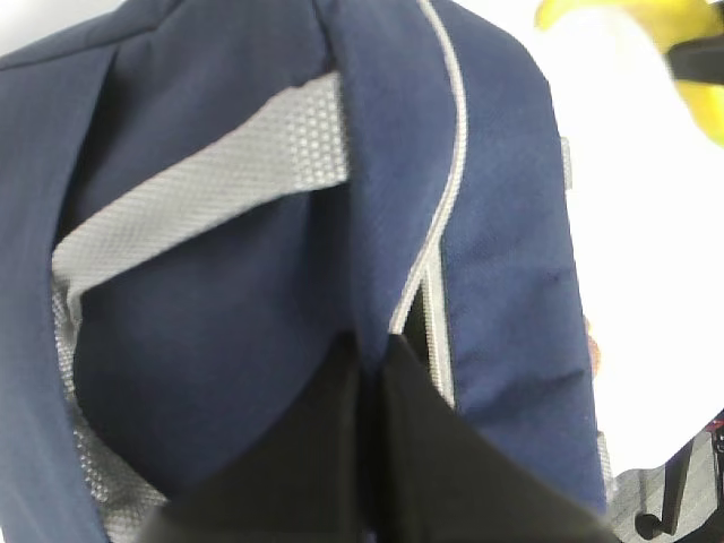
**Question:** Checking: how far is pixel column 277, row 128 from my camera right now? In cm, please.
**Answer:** 11.2 cm

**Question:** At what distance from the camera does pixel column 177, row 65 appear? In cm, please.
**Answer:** 14.0 cm

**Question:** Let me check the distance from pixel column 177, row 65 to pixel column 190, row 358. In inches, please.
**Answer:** 2.9 in

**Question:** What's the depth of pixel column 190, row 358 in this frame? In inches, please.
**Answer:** 5.2 in

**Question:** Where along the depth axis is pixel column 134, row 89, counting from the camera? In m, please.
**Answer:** 0.145 m

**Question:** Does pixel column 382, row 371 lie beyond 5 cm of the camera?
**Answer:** yes

